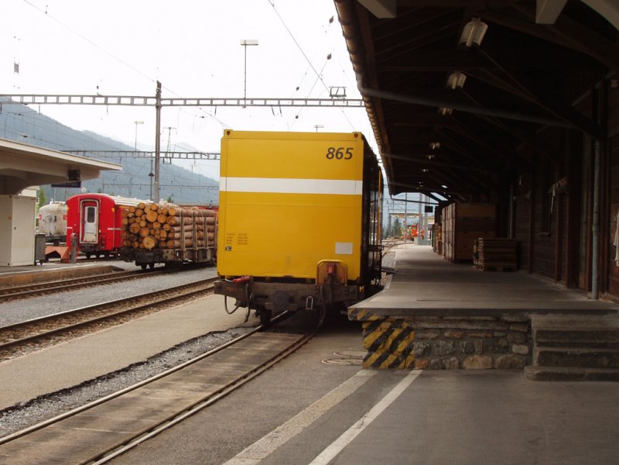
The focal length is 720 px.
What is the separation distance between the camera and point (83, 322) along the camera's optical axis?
13.3 metres

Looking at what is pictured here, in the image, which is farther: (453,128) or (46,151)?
(46,151)

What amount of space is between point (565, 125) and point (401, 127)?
7.74 meters

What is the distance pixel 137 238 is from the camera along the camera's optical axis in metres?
27.8

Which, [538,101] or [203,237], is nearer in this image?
[538,101]

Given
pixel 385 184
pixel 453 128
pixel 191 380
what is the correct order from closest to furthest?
pixel 191 380, pixel 453 128, pixel 385 184

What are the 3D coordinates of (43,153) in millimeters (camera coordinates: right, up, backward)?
(-9023, 2692, -24547)

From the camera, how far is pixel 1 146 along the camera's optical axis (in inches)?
866

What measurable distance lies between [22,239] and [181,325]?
1510cm

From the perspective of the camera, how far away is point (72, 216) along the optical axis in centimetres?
3294

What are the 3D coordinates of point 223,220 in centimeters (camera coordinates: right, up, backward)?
(-142, 20, -1191)

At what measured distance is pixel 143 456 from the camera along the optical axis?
18.1 ft

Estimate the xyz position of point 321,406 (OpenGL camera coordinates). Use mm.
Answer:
(110, -1590, -6617)

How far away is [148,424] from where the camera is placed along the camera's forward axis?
252 inches

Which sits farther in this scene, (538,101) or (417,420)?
(538,101)

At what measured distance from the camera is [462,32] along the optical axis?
9711 mm

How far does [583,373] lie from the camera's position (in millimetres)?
7508

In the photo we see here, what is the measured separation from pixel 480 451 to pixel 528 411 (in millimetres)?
1296

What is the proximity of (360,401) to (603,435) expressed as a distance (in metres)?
2.20

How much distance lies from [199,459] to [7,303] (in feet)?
41.6

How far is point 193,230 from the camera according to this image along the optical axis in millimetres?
30297

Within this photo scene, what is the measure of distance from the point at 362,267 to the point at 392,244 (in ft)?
183

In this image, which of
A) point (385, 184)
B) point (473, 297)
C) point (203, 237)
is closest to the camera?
point (473, 297)
